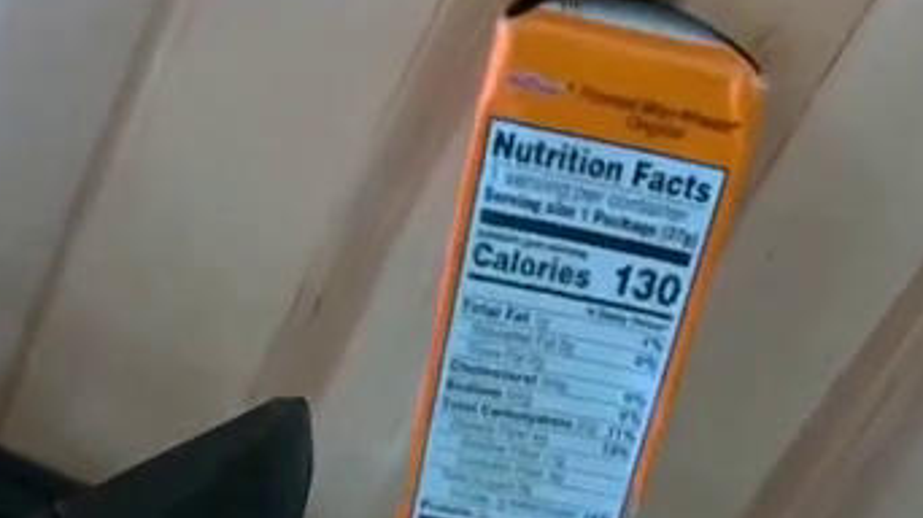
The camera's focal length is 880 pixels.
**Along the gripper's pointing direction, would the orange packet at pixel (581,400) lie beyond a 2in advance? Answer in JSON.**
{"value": false}

